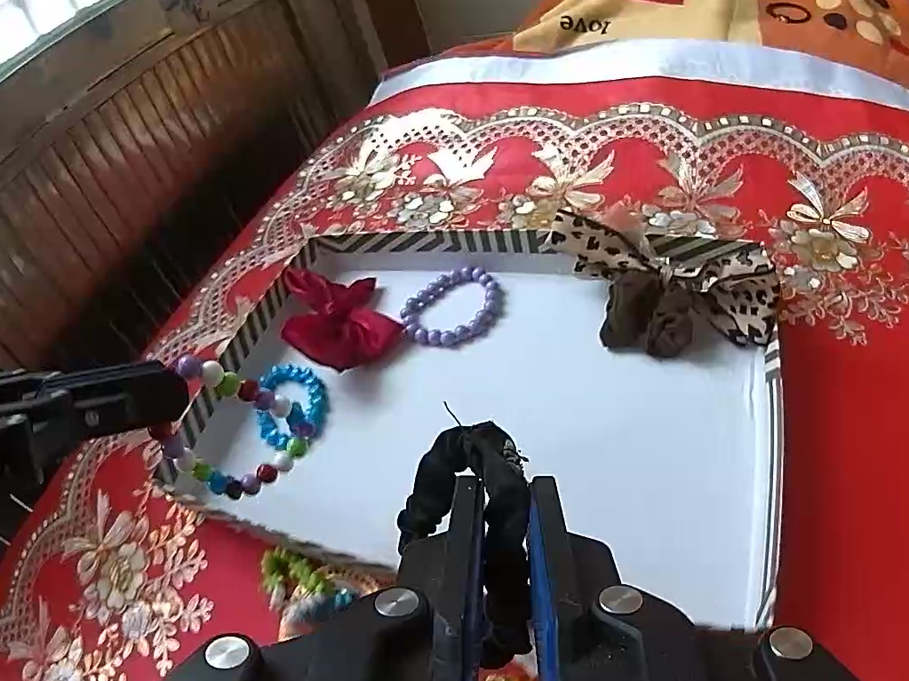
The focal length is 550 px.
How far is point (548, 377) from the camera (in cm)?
30.9
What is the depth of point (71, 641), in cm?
25.1
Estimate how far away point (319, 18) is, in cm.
67.7
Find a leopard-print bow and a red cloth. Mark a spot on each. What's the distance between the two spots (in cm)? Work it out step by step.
Leopard-print bow: pixel (732, 284), depth ≈ 27.1 cm
Red cloth: pixel (342, 332), depth ≈ 34.2 cm
Offset across the image ≈ 22.5 cm
Depth offset = 34.2 − 27.1 = 7.1 cm
Straight-line distance = √(offset across the image² + depth offset²) = √(22.5² + 7.1²) = 23.6 cm
